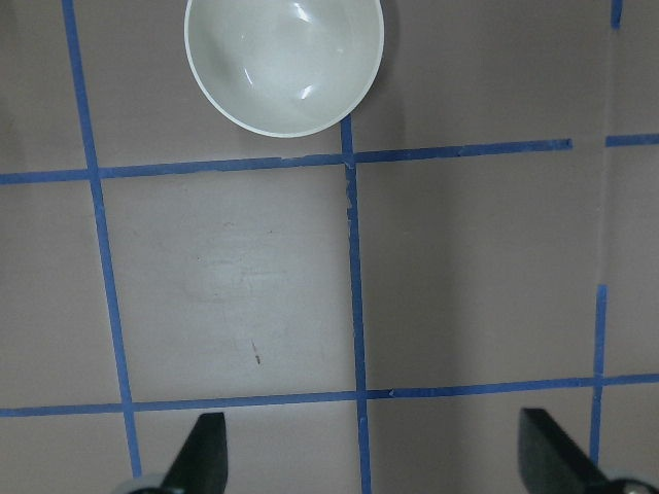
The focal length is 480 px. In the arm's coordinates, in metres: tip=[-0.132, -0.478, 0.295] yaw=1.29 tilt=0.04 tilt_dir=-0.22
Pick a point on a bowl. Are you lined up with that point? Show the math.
Bowl: at (283, 63)
Where the gripper would land: (346, 261)
Error right in the image ≈ -0.055 m
Error up in the image ≈ 0.182 m
Image right, in the arm's axes = (cos(yaw), sin(yaw)) = (cos(1.29), sin(1.29)) = (0.277, 0.961)
Image up, in the arm's axes = (-sin(yaw), cos(yaw)) = (-0.961, 0.277)
Move = error right * image right + error up * image up = -0.055 * (0.277, 0.961) + 0.182 * (-0.961, 0.277) = (-0.190, -0.002) m
Goal = tip + move = (-0.132, -0.478) + (-0.190, -0.002) = (-0.322, -0.480) m
Distance to move = sqrt((-0.190)^2 + (-0.002)^2) = 0.190 m
Lined up (within 0.02 m)? 0.190 >= 0.02, so no
